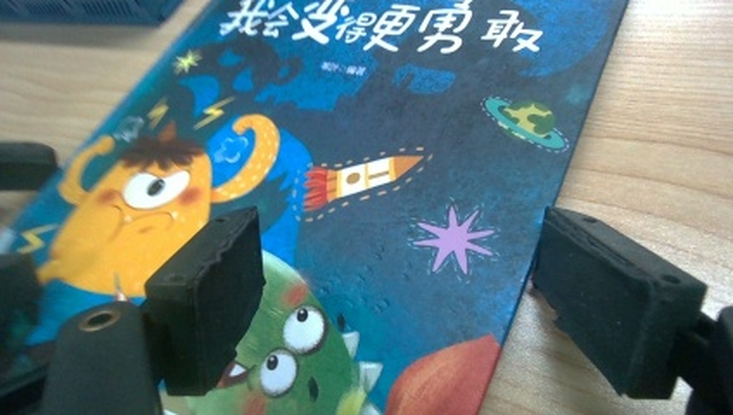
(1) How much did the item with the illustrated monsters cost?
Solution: The price cannot be determined from this photo.
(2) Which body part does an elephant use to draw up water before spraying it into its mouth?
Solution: An elephant uses its trunk to draw up water.
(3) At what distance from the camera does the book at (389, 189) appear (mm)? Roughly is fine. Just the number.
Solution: 122
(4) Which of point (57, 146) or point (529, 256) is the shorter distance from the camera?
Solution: point (529, 256)
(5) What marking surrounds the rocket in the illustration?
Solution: A light dashed outline surrounds the rocket.
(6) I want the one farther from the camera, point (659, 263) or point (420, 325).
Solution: point (420, 325)
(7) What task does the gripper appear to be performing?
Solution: Possibly grasping a book
